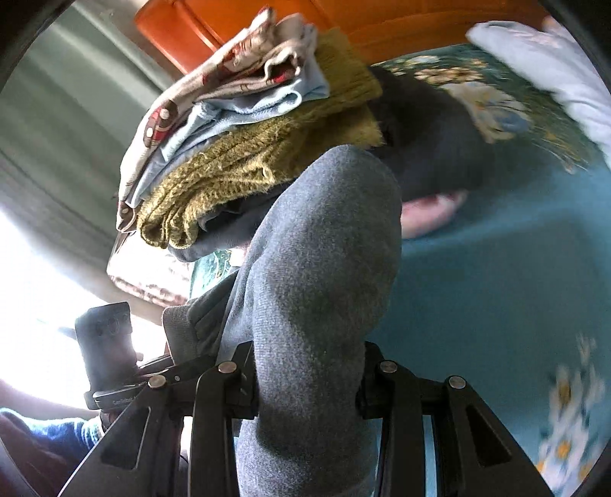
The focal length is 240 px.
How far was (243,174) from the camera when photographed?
165 mm

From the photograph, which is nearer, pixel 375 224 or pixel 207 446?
pixel 207 446

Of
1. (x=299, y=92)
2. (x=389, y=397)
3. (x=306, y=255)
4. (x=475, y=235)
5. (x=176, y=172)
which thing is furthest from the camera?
(x=475, y=235)

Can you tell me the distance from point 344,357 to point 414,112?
0.226 m

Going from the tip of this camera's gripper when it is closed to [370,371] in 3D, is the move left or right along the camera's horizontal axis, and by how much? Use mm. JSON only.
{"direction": "right", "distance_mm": 24}

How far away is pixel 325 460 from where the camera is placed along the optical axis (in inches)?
2.39

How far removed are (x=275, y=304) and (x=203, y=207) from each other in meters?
0.142

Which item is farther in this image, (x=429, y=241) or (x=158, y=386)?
(x=429, y=241)

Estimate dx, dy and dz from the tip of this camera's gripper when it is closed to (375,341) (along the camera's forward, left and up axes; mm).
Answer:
(75, -66, -38)

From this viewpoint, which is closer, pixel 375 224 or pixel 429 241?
pixel 375 224

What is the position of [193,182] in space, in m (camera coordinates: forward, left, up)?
(0.172, 0.093, 0.066)

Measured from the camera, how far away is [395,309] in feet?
0.680

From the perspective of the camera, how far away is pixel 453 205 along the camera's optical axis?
21.5 cm

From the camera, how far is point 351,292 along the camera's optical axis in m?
0.085

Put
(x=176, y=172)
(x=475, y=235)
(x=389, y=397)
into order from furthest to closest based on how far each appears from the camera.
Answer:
(x=475, y=235)
(x=176, y=172)
(x=389, y=397)

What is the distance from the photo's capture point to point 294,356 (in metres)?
0.075

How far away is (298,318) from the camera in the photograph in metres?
0.078

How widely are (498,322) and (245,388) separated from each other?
0.680ft

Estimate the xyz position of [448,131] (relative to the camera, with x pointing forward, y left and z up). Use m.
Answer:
(0.167, -0.137, 0.126)

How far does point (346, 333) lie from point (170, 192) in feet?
0.602

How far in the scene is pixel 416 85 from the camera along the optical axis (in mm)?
180

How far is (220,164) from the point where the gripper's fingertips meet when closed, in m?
0.132

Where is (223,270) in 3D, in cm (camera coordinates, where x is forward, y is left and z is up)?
(35.5, 12.9, -1.3)

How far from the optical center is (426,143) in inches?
7.15

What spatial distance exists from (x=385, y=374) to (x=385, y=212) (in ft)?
0.226

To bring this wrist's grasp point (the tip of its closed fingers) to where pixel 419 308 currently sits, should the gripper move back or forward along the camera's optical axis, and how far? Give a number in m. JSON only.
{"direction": "forward", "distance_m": 0.066}

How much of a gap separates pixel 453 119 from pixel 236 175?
21.0 centimetres
